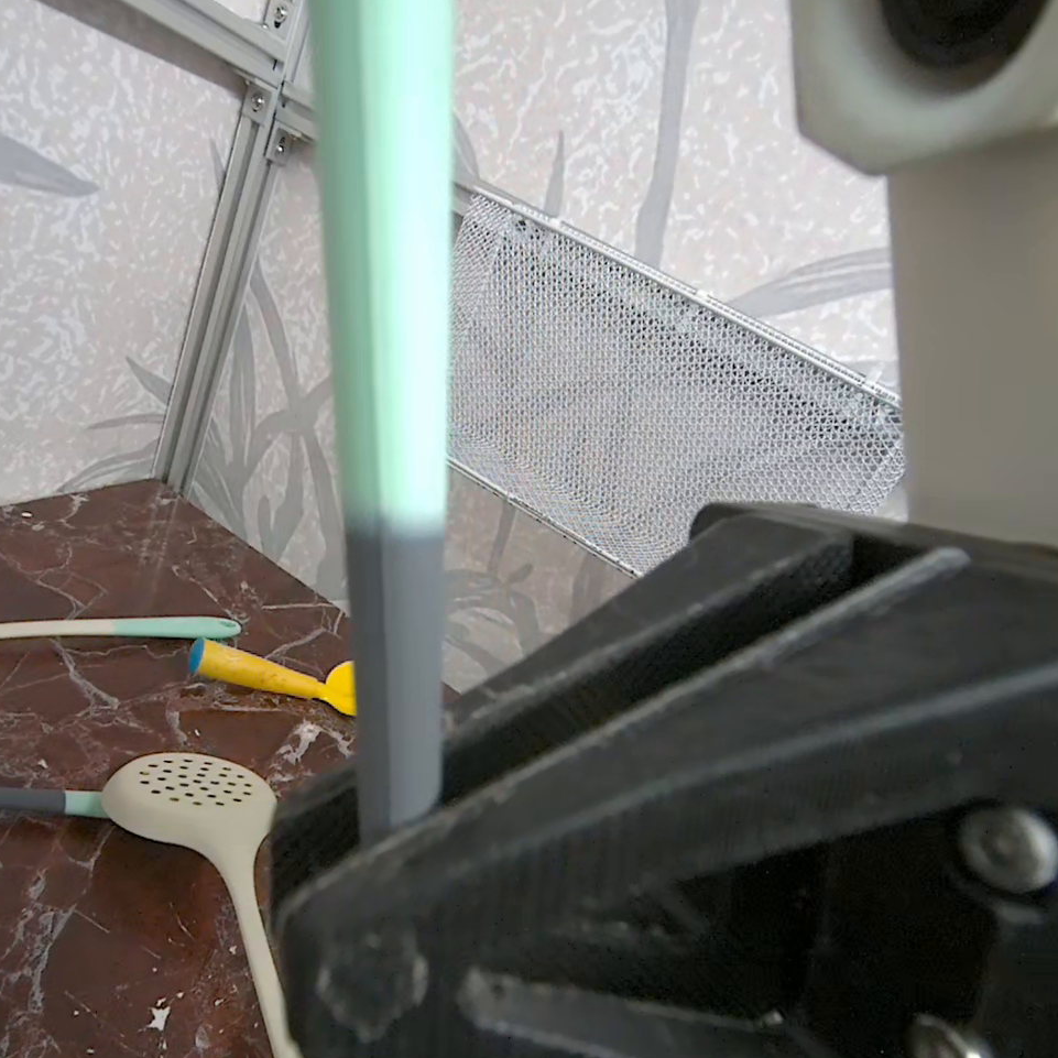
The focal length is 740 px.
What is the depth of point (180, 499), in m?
0.778
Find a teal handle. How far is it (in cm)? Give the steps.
Position in the image: (174, 625)
Edges: (112, 625), (240, 629)
Size in pixels = √((240 - 112)² + (629 - 625)²) = 128 px
Physical size ≈ 10.1 cm
Distance = focal length · physical size / size in pixels = 740 · 10.1 / 128 = 58.4 cm
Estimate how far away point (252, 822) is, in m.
0.422
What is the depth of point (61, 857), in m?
0.406
